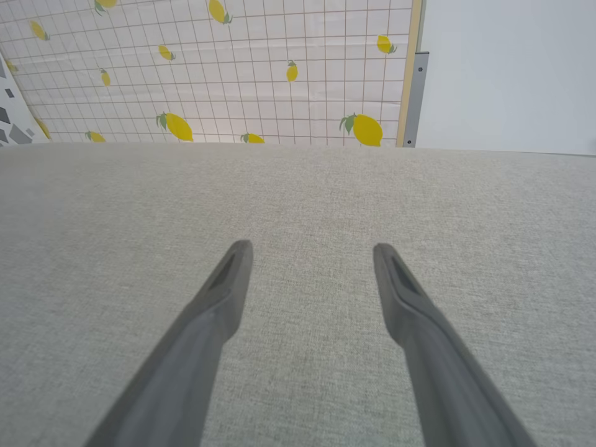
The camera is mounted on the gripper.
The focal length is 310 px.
Camera-to-point at 172,30 range? -> 79.9 cm
Camera-to-point at 339,185 range? -> 28.6 cm
Camera-to-point at 443,172 range? -> 29.9 cm
Camera-to-point at 483,172 range? -> 29.7 cm
Camera-to-point at 335,339 range? -> 16.1 cm
